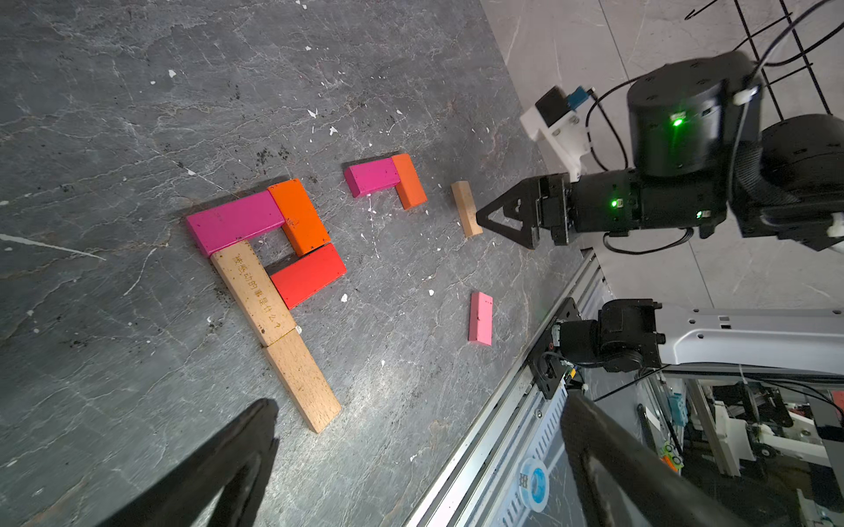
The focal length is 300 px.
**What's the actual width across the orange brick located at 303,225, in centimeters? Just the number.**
2.7

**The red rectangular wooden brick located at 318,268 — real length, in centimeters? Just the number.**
5.6

